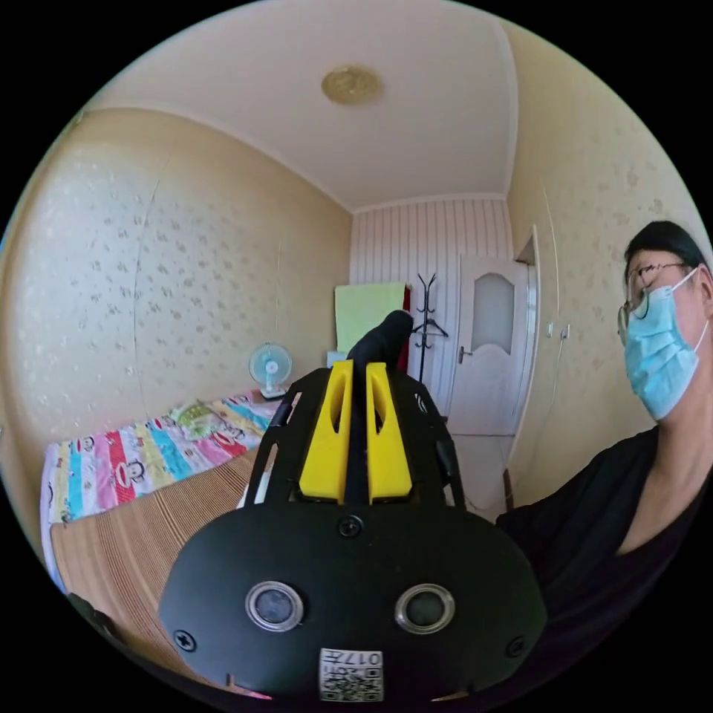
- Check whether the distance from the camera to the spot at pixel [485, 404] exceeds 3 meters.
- nope
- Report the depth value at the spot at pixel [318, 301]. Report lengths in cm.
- ~234.5 centimeters
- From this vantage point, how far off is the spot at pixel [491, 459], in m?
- ~1.886 meters
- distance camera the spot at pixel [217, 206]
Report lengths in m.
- ~1.176 meters
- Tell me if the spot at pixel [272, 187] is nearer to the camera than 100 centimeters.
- nope
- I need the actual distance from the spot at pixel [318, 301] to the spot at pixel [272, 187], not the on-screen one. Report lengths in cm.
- ~136.8 centimeters
